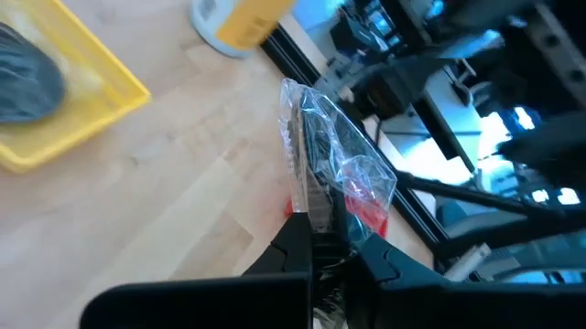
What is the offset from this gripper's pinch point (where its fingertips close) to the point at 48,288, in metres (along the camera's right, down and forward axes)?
(-0.188, 0.068, 0.102)

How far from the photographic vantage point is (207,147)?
353 millimetres

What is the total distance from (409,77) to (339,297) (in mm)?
458

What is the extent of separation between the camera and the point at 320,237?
85mm

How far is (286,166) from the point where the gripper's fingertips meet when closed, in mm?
325

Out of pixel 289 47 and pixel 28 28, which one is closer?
pixel 28 28

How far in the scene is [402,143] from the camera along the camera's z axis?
759 millimetres

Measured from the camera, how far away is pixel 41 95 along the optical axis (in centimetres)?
24.0

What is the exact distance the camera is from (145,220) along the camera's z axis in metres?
0.274

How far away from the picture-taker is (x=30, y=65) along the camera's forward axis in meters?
0.241

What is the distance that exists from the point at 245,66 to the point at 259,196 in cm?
21.4

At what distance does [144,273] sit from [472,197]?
1.736 ft

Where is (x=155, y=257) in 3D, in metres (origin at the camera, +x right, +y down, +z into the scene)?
(-0.127, 0.081, 0.267)

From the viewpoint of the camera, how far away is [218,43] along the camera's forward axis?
0.419 metres

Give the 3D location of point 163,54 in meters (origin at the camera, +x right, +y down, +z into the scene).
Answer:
(-0.163, -0.140, 0.364)

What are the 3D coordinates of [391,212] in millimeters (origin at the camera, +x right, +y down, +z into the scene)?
(191, 89, 589)

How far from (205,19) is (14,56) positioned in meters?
0.226

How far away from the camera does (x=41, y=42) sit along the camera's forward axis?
25.2 cm

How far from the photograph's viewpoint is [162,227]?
0.282m

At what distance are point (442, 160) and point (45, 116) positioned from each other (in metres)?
0.959

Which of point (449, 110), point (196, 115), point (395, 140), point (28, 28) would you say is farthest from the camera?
point (449, 110)

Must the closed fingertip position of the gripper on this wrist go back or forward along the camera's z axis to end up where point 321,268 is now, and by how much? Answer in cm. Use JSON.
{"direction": "back", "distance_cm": 2.9}

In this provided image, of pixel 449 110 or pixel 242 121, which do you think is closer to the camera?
pixel 242 121

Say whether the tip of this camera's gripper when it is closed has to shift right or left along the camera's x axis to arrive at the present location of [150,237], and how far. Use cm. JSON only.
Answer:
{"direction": "left", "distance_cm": 14.3}

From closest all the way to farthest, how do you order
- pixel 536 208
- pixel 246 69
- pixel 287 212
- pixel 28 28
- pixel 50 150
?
pixel 50 150
pixel 28 28
pixel 287 212
pixel 246 69
pixel 536 208

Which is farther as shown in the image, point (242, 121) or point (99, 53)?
point (242, 121)

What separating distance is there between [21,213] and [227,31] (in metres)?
0.310
